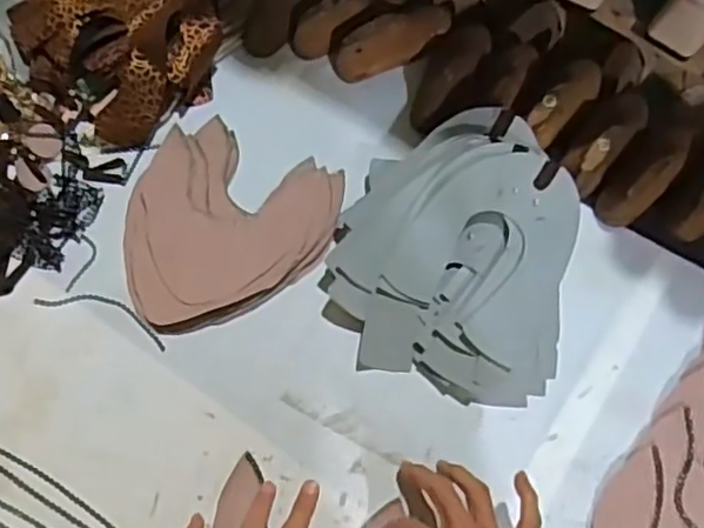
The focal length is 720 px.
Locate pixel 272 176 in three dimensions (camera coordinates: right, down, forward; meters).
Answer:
(-0.081, -0.086, 0.716)

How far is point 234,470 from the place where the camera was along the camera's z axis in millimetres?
602

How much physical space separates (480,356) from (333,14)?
373 mm

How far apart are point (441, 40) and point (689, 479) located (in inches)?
18.71

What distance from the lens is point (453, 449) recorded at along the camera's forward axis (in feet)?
2.10

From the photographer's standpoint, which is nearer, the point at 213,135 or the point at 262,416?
the point at 262,416

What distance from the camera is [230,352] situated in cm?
64.2

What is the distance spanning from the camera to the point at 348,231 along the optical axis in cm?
67.1

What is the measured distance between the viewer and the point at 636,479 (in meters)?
0.65

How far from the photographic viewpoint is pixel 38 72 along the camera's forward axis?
697 millimetres

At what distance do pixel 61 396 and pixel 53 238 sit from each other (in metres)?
0.16

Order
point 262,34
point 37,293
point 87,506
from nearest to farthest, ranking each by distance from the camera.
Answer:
point 87,506
point 37,293
point 262,34

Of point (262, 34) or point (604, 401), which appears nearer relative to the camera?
point (604, 401)

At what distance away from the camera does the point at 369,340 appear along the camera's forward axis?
2.151 feet

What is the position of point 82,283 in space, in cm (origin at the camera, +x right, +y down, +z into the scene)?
(-25.6, 1.9, 65.8)

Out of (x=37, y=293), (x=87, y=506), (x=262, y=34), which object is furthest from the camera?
(x=262, y=34)

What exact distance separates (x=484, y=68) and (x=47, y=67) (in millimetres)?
441

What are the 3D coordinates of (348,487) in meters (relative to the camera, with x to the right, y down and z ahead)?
(-0.004, 0.191, 0.619)

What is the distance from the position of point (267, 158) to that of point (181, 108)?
4.17 inches

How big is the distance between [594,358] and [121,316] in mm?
432

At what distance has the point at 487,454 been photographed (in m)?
0.64

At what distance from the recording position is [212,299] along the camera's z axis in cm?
65.7

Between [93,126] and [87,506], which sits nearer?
[87,506]
